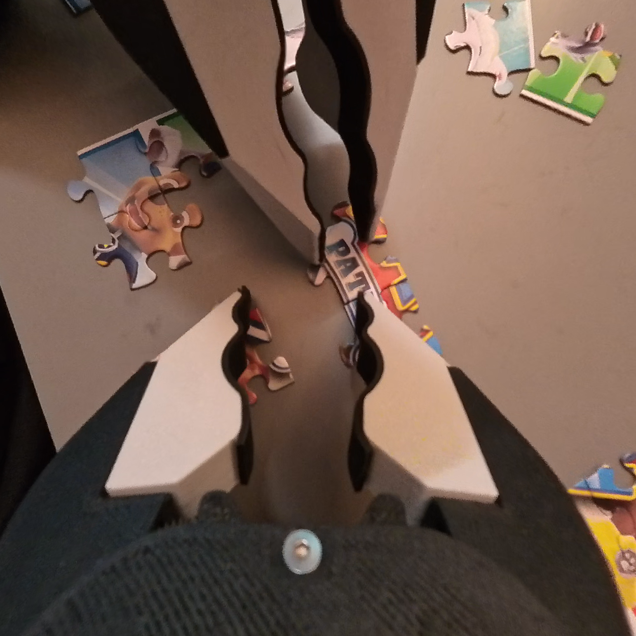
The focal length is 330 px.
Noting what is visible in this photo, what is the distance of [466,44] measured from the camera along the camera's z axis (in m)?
0.173

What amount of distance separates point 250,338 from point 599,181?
0.183m

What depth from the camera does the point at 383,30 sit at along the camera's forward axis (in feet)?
0.319

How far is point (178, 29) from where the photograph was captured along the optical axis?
77 millimetres

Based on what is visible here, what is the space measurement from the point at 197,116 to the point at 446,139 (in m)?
0.128

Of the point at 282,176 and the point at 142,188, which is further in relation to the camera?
the point at 142,188

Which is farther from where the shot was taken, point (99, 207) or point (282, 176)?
point (99, 207)

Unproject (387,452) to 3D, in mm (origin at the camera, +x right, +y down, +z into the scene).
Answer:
(14, 28, 69)

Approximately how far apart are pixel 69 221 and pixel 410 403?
18.2cm

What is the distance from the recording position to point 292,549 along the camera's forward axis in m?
0.050

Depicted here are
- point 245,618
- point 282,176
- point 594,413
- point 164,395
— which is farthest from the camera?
point 594,413

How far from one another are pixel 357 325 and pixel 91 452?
95 millimetres

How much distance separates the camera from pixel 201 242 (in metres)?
0.162

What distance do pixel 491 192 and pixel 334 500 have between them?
0.532 ft

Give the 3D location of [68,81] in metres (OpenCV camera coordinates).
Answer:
(-0.131, -0.123, 0.170)

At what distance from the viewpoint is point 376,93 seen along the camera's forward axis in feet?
0.351

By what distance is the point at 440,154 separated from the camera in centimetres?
16.7

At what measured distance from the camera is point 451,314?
0.520 feet

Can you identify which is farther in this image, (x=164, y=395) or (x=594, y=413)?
(x=594, y=413)

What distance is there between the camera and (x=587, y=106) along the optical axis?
169 millimetres

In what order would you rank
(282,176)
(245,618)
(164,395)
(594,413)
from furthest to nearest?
(594,413)
(282,176)
(164,395)
(245,618)

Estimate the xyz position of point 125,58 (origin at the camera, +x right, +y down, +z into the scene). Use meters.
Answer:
(-0.102, -0.136, 0.172)
